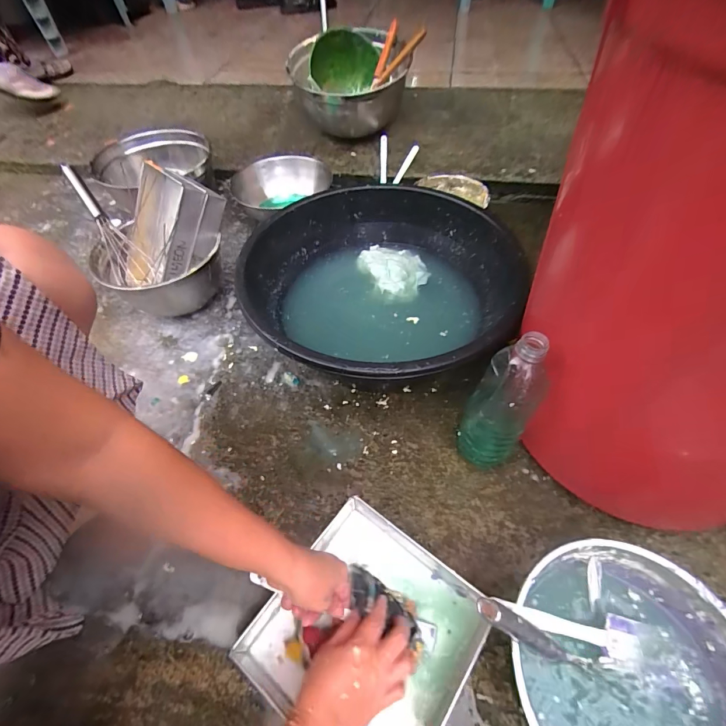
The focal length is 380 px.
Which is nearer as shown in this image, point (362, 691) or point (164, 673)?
point (362, 691)

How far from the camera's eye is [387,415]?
24.17 inches

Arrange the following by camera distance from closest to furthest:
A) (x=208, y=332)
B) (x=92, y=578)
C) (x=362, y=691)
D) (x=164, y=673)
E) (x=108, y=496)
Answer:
(x=108, y=496)
(x=362, y=691)
(x=164, y=673)
(x=92, y=578)
(x=208, y=332)

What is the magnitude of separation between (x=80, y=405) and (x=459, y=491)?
459 mm

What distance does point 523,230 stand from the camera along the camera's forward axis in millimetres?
877

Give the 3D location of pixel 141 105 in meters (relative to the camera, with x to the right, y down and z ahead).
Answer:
(-0.661, -0.768, 1.121)

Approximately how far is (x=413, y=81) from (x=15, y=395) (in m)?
1.194

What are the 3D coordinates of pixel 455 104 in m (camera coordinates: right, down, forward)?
(0.253, -0.707, 1.025)

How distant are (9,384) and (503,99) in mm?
1217

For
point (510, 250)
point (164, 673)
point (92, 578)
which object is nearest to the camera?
point (164, 673)

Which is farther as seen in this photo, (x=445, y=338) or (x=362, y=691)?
(x=445, y=338)

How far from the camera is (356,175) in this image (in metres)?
0.968

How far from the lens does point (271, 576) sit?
357mm

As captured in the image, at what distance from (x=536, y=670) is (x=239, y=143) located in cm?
124.7

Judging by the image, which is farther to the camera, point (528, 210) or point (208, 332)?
point (528, 210)

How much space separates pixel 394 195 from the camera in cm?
73.0

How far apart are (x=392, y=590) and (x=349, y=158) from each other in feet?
3.145

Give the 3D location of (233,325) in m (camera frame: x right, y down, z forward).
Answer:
(-0.253, -0.073, 0.732)

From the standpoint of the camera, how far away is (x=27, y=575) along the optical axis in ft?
1.035

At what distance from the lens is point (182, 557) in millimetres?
500

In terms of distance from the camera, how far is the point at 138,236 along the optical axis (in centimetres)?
69.6

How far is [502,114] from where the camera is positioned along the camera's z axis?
3.220 feet

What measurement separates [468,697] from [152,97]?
1.548 m
